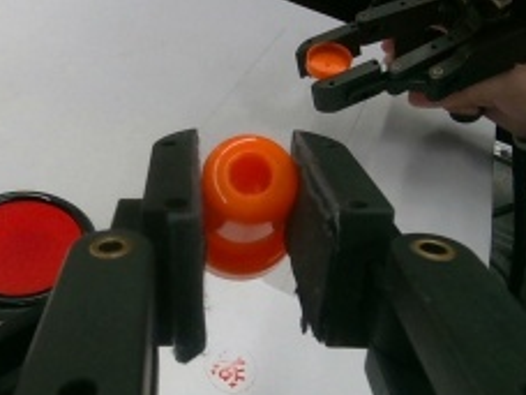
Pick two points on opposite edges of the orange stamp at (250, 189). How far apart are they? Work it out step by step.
Real span ≈ 3.0 cm
Endpoints: (250, 135), (250, 276)
Span in pixels = 276 − 135 = 141 px
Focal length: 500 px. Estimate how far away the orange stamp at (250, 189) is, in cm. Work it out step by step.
Distance = focal length × real span / span in pixels = 500 × 3.0 / 141 = 10.6 cm
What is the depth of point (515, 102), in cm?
30.1
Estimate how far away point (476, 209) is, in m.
0.34
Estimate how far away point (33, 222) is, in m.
0.24
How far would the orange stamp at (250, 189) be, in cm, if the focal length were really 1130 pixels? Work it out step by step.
Distance = focal length × real span / span in pixels = 1130 × 3.0 / 141 = 24.0 cm
